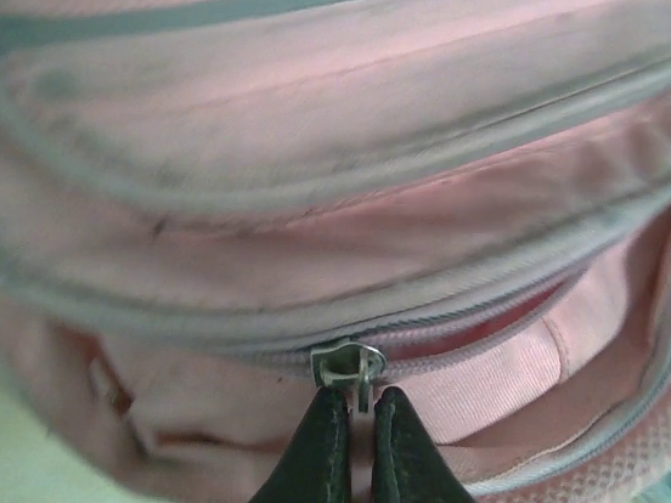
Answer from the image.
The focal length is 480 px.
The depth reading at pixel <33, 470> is 17.9 cm.
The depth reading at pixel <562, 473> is 25.0 cm.
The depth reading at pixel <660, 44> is 30.0 cm.
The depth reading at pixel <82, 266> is 22.4 cm.
